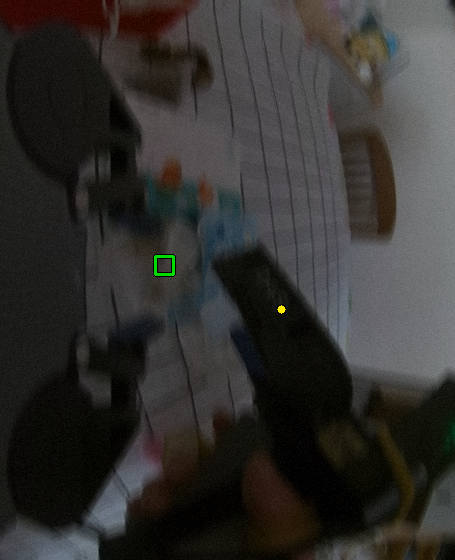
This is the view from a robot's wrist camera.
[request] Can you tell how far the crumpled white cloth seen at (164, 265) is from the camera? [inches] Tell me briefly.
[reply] Close to 6.4 inches.
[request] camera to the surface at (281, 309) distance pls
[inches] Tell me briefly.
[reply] Looks like 3.9 inches.
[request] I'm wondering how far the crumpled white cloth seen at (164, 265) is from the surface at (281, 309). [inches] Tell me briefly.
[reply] It's about 3.5 inches.
